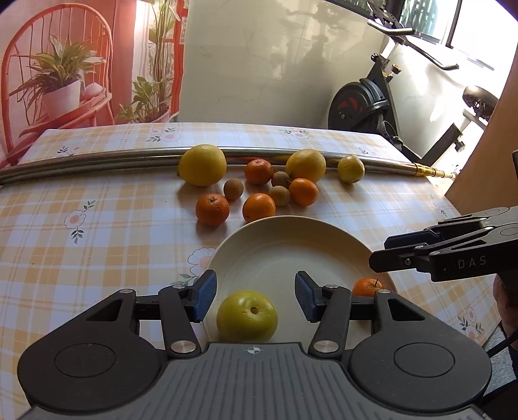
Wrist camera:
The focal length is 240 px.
Using a depth slice that isolates whichever of the green apple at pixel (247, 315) and the tangerine at pixel (213, 209) is nearer, would the slice contain the tangerine at pixel (213, 209)? no
Sweeping upward from the bottom border of the picture, would the tangerine at pixel (213, 209) be reached before the green apple? no
With depth measured from the camera, does `depth(the green apple) < depth(the tangerine at pixel (213, 209))` hold? yes
